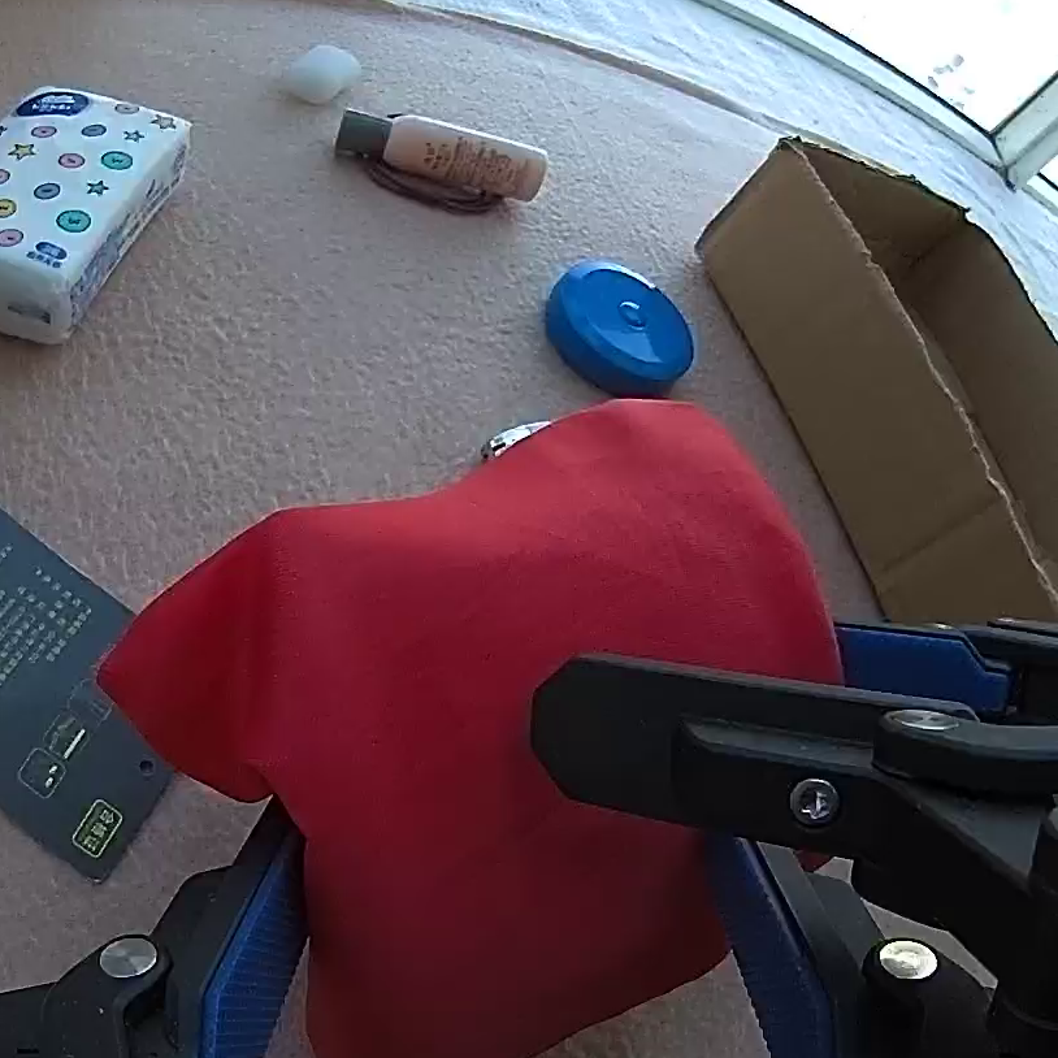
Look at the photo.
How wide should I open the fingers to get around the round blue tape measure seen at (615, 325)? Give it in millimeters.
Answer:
It measures about 47 millimeters.
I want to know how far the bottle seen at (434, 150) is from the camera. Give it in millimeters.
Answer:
234 millimeters.
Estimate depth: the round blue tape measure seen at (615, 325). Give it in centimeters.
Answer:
Estimated at 23.6 centimeters.
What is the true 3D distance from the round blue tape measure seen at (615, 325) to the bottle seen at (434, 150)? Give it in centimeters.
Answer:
Around 8.6 centimeters, point to point.
